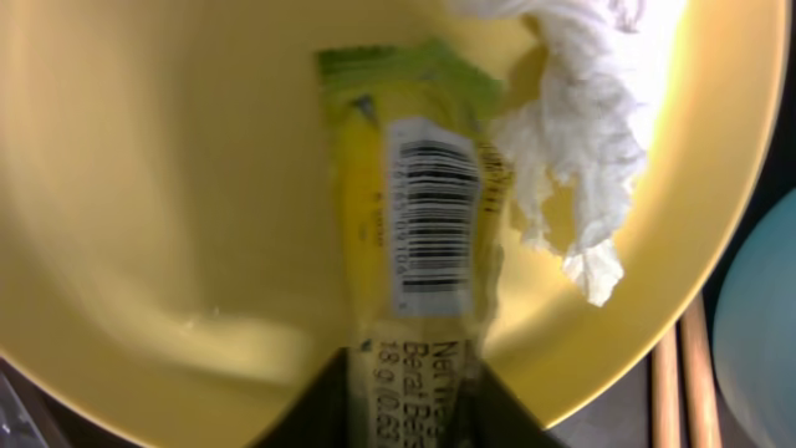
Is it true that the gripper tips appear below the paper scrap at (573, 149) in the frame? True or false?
True
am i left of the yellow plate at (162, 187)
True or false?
False
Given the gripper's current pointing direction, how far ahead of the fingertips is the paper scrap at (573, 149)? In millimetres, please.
Approx. 13 millimetres
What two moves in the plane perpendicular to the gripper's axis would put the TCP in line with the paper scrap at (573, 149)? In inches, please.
1.5 inches right / 1.9 inches up
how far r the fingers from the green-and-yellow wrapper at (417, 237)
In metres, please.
Approx. 0.042 metres
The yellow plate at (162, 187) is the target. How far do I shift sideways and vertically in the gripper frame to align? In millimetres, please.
57 millimetres left / 37 millimetres up
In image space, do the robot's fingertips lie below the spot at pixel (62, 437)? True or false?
False
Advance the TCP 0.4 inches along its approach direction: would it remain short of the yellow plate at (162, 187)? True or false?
True
